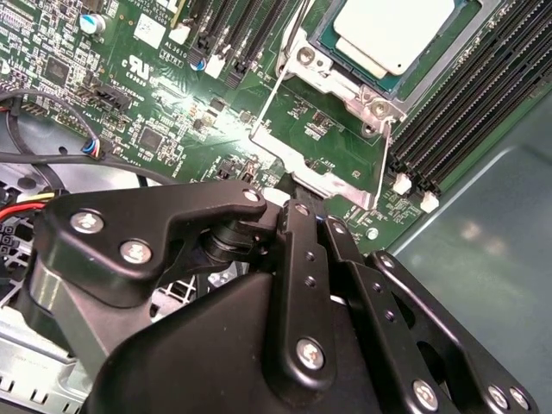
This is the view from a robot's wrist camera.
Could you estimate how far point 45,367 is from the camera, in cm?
It's 17.9 centimeters away.
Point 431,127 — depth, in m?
Around 0.182 meters.
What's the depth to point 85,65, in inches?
7.0 inches or so.
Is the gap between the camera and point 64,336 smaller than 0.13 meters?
Yes.
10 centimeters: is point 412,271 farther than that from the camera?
Yes.
